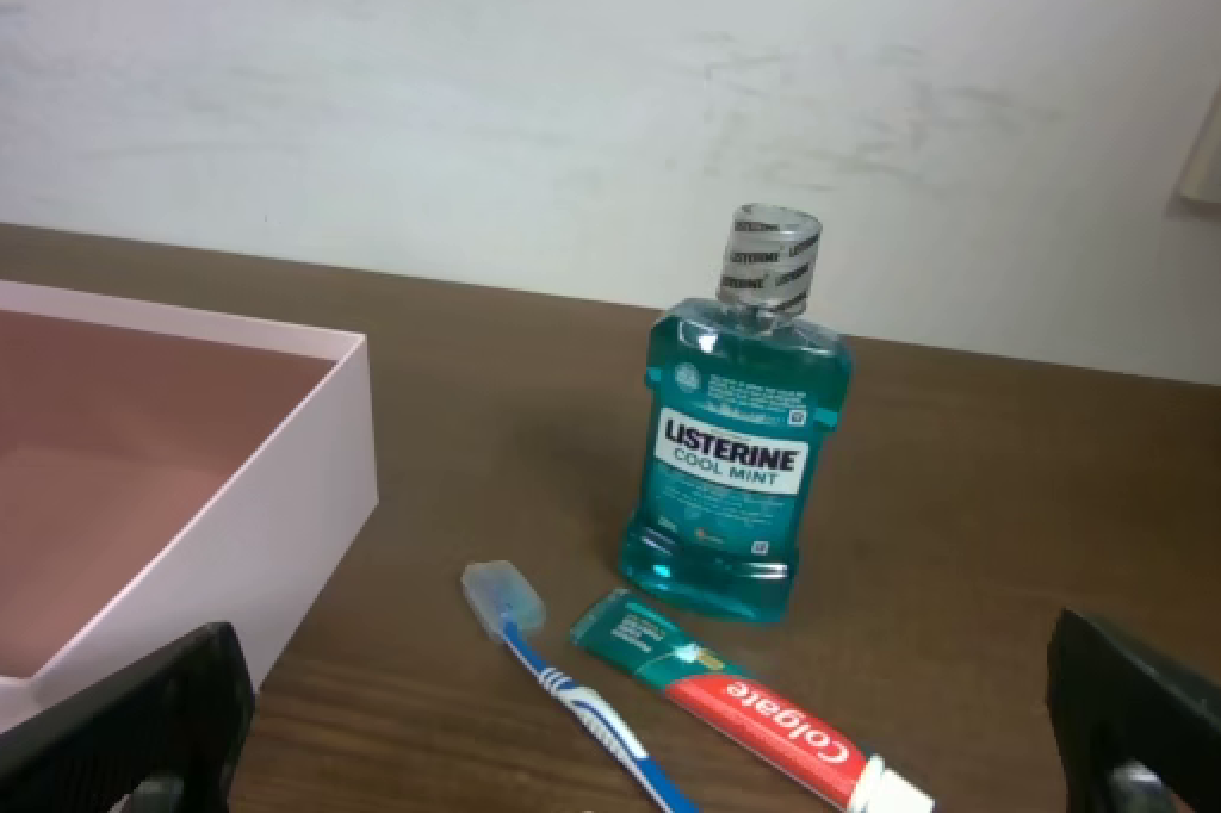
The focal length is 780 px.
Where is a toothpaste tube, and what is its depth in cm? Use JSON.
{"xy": [773, 737], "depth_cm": 26.8}
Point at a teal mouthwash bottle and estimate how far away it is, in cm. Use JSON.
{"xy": [747, 363], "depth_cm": 27.7}
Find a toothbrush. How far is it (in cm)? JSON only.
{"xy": [497, 590], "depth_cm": 32.8}
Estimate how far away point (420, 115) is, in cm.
58.1
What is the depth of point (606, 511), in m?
0.40
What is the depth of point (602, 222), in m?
0.60
